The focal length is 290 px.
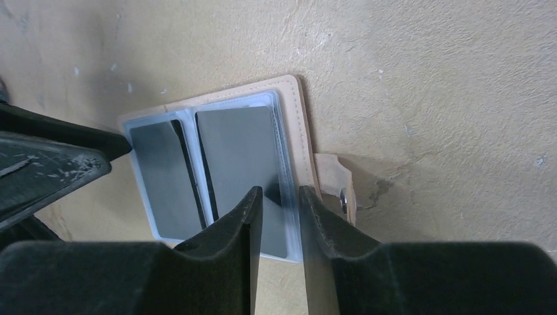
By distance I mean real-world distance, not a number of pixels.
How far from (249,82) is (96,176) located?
0.100 meters

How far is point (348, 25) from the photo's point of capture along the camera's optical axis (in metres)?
0.122

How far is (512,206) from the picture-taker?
110mm

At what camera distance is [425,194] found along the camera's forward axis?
4.93 inches

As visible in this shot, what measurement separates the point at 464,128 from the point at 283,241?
108 millimetres

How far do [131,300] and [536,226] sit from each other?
5.42 inches

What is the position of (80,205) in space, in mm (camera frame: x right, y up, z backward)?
(-218, -46, -302)

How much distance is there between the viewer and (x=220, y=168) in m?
0.176

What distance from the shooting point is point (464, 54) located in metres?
0.105

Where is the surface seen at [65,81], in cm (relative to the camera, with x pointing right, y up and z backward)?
(-19.4, 7.2, -25.0)

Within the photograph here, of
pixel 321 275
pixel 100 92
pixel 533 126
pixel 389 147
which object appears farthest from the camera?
pixel 100 92

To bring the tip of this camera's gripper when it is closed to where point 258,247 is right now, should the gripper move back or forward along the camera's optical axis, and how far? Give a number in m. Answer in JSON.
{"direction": "back", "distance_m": 0.028}

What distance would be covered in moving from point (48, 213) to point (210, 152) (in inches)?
12.52

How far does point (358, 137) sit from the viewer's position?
0.133 metres

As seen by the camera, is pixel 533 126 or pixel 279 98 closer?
pixel 533 126

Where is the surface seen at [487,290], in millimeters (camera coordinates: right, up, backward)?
(22, -14, -30)

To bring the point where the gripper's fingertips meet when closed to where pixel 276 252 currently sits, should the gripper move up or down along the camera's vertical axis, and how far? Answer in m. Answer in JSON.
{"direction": "down", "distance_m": 0.039}

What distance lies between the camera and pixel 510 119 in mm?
103

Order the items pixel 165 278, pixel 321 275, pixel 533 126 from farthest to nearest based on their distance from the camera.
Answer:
1. pixel 533 126
2. pixel 321 275
3. pixel 165 278

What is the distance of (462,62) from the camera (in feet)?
0.348

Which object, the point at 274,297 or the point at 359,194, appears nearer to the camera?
the point at 359,194

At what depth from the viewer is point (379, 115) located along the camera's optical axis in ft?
0.413

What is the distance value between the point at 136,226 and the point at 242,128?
16.5cm

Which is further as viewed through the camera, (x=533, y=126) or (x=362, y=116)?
(x=362, y=116)

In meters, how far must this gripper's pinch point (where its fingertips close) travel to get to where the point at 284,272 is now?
0.062

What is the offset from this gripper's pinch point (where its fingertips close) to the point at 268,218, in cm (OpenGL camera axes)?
(-0.7, -1.8, -1.6)

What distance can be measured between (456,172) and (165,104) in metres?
0.175
